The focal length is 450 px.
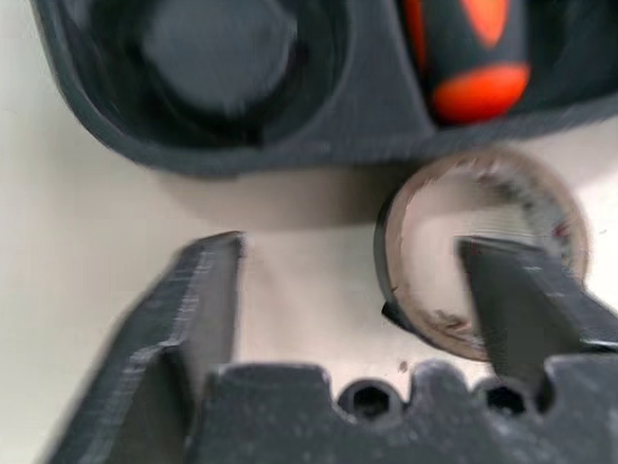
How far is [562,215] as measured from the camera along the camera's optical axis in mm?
109

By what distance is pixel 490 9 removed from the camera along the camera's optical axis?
0.10 m

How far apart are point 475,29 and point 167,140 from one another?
71 mm

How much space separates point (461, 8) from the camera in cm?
9.6

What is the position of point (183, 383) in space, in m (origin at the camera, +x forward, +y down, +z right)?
(0.066, 0.022, -0.018)

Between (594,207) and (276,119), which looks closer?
(276,119)

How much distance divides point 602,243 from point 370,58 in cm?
8.1

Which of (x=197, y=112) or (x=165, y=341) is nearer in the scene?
(x=165, y=341)

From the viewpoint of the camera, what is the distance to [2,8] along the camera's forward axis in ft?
0.40

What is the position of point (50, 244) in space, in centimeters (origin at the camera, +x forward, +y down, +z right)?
(11.7, 0.3, -6.7)

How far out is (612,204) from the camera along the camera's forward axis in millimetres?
119

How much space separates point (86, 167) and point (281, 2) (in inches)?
2.54

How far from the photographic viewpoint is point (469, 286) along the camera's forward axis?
10.8cm

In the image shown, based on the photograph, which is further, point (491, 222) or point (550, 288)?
point (491, 222)

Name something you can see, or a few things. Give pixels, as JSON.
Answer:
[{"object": "greyish tape ring", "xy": [563, 221]}]

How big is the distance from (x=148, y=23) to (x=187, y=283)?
2.45 inches

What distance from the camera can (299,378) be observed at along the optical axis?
0.06 metres

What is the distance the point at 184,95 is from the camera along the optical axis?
99 mm
